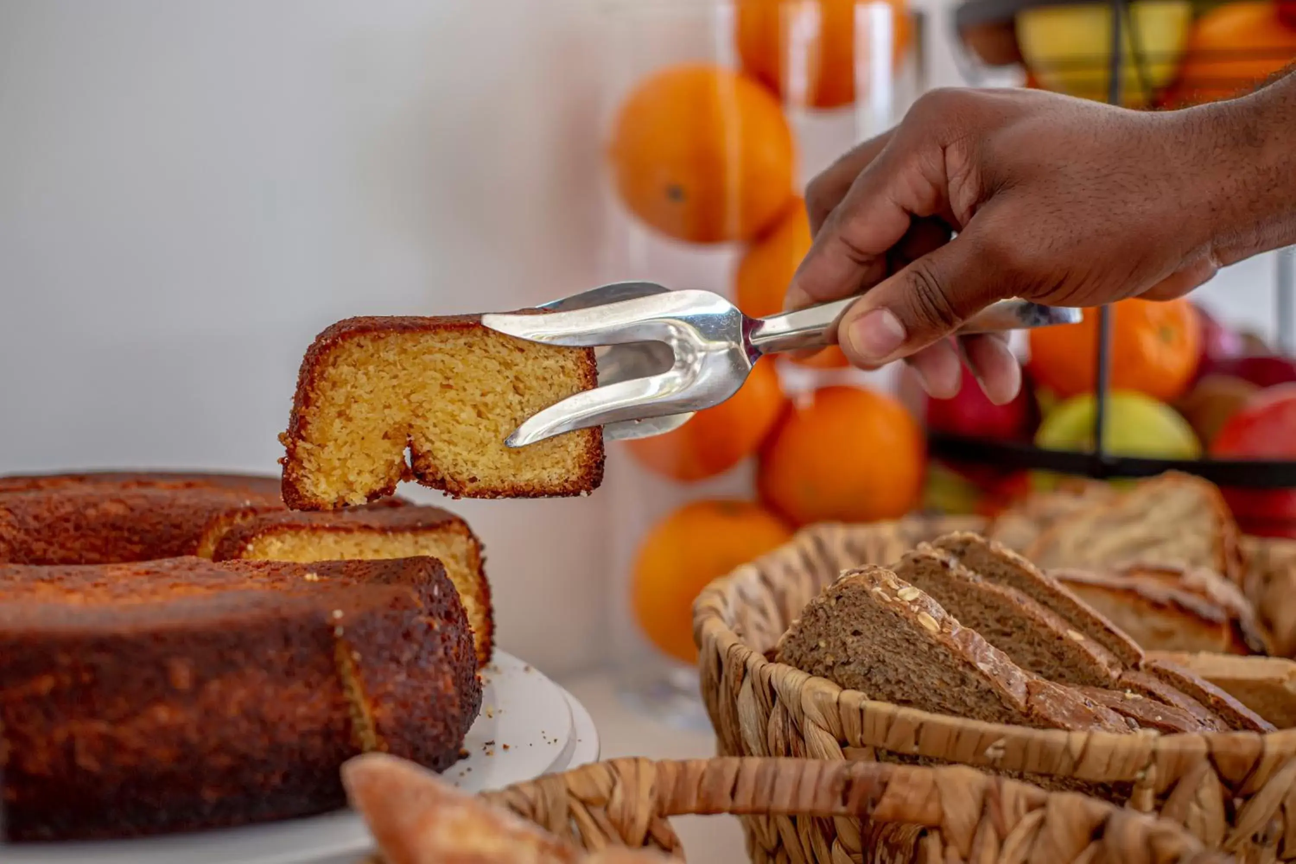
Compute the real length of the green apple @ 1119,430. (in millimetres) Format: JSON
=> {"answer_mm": 73}
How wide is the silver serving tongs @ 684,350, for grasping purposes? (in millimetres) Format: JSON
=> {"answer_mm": 42}
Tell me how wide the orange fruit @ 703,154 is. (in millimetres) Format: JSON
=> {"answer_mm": 74}
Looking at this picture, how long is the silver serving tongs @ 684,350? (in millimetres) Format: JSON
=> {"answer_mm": 193}
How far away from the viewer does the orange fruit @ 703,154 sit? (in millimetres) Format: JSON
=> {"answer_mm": 760}
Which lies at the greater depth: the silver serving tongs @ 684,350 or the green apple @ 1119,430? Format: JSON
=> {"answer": "green apple"}
